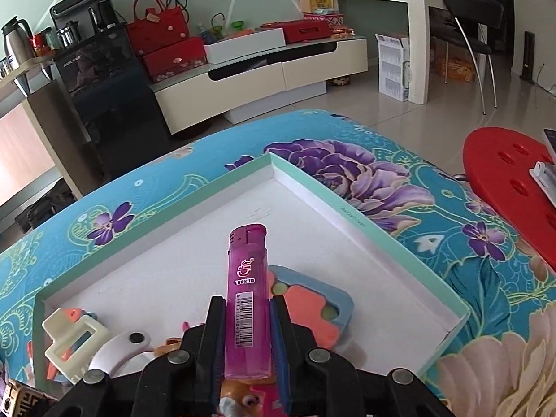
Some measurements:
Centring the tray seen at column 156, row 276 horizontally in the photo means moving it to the right.
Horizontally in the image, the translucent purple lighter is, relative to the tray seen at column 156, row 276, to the right.
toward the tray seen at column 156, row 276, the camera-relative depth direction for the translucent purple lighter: farther
